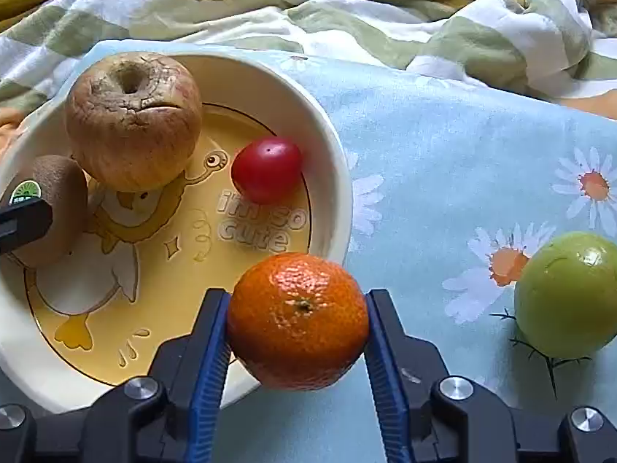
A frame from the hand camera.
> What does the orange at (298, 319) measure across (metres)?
about 0.03 m
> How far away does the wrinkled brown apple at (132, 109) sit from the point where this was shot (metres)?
about 0.19 m
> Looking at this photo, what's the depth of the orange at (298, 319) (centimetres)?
about 10 cm
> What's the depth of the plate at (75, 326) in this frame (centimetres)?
about 20 cm
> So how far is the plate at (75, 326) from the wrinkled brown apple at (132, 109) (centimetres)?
about 11 cm
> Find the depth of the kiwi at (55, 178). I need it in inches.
about 8 in
